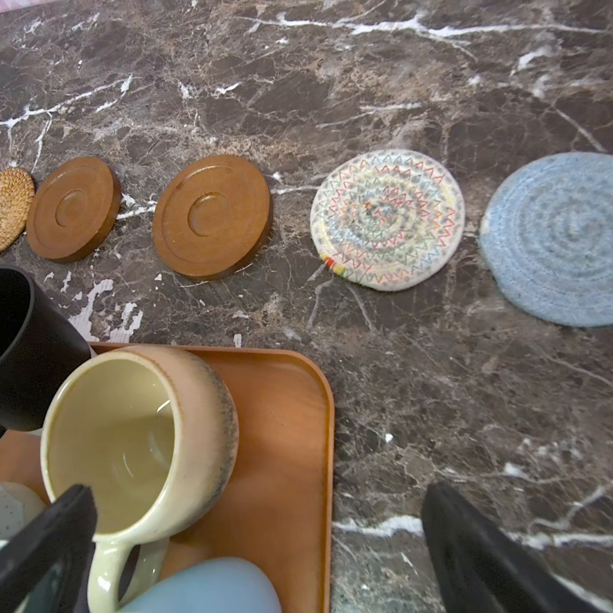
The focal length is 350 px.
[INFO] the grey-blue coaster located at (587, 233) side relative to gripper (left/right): right
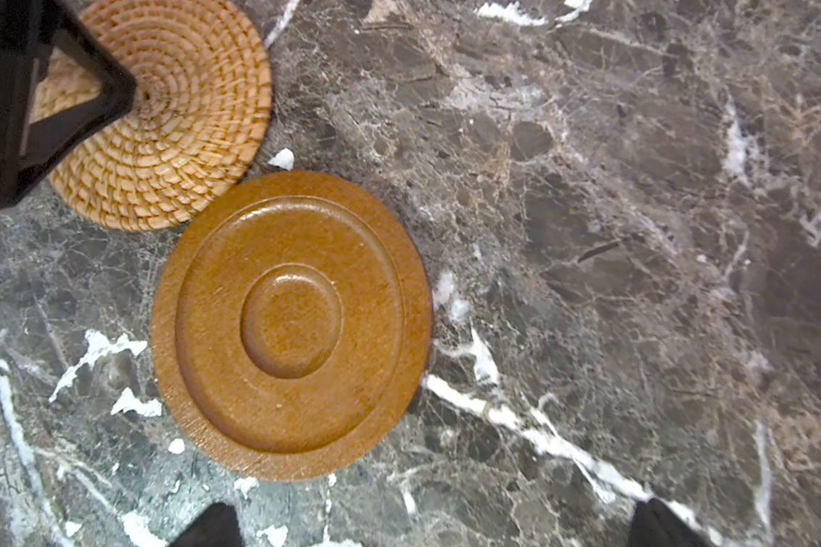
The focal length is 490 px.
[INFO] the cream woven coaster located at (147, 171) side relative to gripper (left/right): left
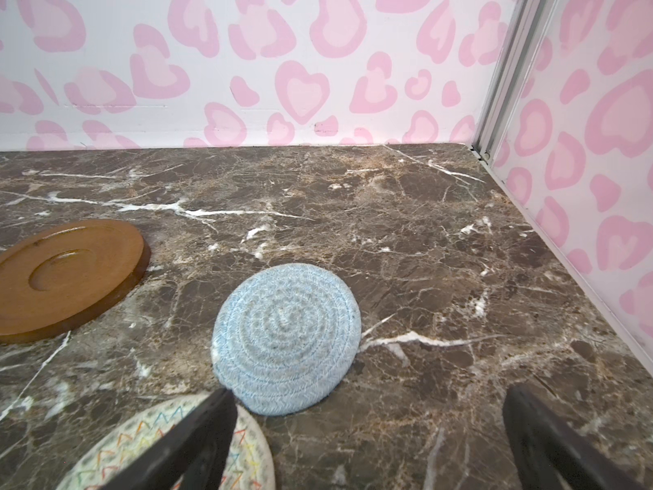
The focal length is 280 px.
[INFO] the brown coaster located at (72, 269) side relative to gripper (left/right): left
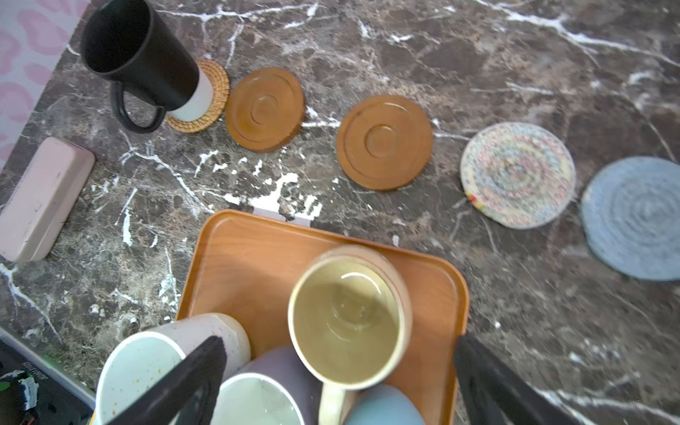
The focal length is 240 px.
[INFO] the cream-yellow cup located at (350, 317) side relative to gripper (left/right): right
